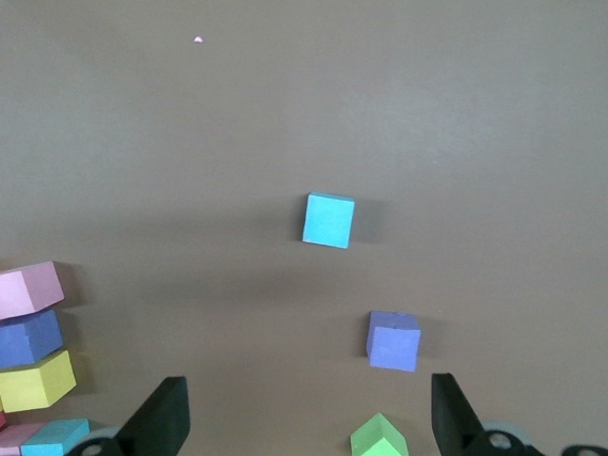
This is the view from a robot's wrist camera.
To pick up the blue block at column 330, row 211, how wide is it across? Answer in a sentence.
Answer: The breadth of the blue block at column 330, row 211 is about 5.8 cm.
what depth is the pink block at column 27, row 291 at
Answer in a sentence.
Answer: The pink block at column 27, row 291 lies at roughly 54.3 cm from the camera.
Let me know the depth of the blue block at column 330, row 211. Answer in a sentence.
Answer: Looking through the camera, the blue block at column 330, row 211 is about 52.1 cm away.
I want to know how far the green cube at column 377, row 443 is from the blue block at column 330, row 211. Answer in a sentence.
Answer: Going straight from the green cube at column 377, row 443 to the blue block at column 330, row 211 covers 33.2 cm.
